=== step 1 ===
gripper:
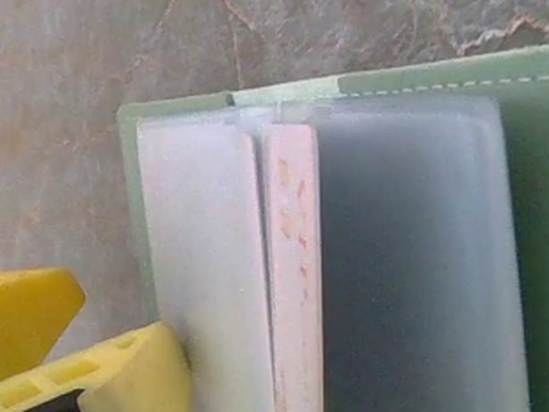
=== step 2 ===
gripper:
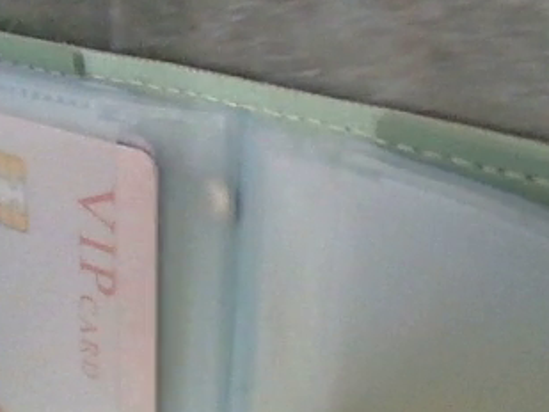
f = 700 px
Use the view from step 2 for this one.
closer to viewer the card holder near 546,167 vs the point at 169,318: the card holder near 546,167
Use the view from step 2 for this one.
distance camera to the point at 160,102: 9.5 centimetres
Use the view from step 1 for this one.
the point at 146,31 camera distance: 20.6 centimetres
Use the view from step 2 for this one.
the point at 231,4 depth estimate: 8.6 centimetres
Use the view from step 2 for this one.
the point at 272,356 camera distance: 9.5 centimetres
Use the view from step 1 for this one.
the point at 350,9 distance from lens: 11.2 centimetres
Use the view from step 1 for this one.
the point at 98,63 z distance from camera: 25.7 centimetres
